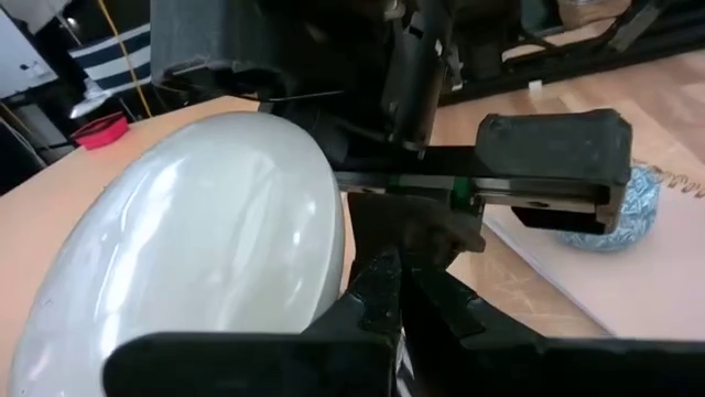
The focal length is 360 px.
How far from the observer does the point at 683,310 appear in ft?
0.62

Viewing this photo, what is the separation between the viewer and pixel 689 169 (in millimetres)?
261

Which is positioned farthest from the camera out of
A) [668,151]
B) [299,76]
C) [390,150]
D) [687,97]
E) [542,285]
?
[687,97]

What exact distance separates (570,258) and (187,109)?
92.9cm

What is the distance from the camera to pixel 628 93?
36.5 cm

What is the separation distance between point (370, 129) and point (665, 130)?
0.32 m

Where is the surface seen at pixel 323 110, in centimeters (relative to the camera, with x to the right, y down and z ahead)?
(-1.2, -3.3, 13.0)

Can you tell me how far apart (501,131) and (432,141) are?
30.4cm

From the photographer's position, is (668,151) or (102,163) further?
(102,163)

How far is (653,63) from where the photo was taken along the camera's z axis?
0.40 meters

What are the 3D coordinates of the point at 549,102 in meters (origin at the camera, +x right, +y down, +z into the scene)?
(0.217, -0.112, 0.399)

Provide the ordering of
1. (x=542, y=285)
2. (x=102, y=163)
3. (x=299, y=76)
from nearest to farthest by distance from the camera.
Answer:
(x=299, y=76) → (x=542, y=285) → (x=102, y=163)

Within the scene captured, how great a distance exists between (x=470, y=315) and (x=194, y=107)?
3.178 feet

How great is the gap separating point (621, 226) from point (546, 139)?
0.15m

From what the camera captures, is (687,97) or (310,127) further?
(687,97)

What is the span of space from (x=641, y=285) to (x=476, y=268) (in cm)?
9.4

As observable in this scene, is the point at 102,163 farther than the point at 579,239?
Yes

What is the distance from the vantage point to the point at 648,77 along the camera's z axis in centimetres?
37.6

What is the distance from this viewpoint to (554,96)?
40.4 cm

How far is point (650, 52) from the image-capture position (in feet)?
1.31

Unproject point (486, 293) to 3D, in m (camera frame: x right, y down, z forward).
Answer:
(0.086, 0.061, 0.235)

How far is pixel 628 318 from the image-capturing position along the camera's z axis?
196mm

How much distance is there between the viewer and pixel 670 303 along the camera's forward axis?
195mm
